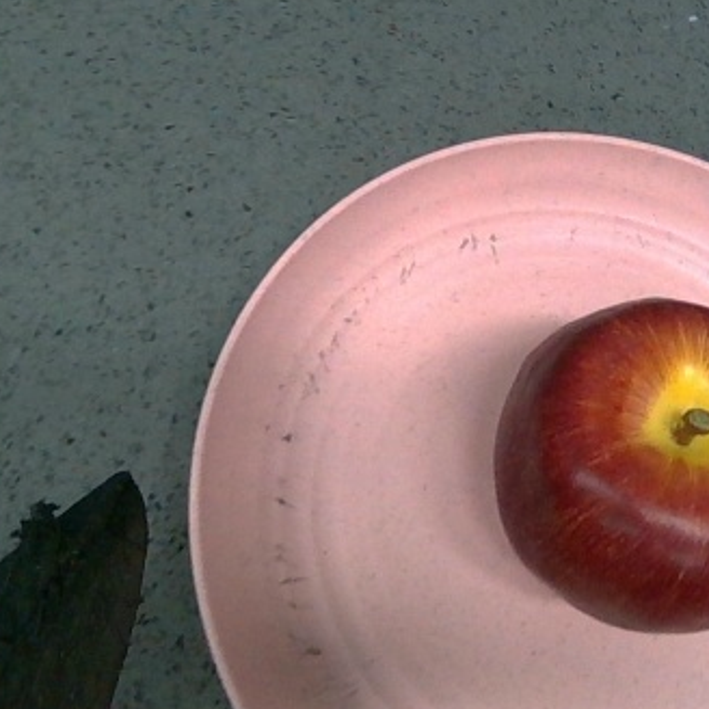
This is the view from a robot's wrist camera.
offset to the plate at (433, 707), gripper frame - 0.006 meters left, then 0.127 meters down, then 0.069 meters forward
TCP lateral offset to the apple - 0.043 meters right
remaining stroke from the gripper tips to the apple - 0.075 meters
